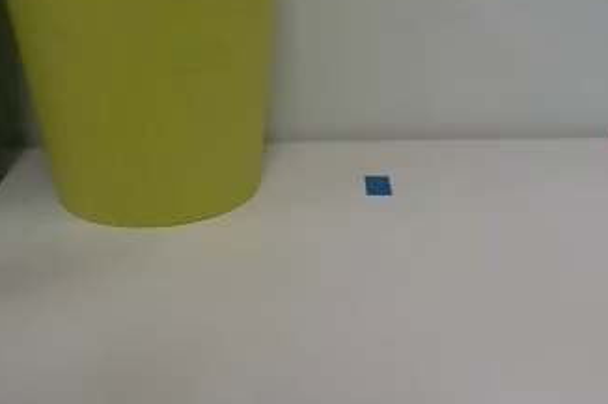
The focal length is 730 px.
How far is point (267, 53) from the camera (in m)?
0.513
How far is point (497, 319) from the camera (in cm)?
39.8
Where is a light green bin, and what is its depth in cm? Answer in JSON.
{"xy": [142, 21], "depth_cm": 43.4}
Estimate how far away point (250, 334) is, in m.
0.393
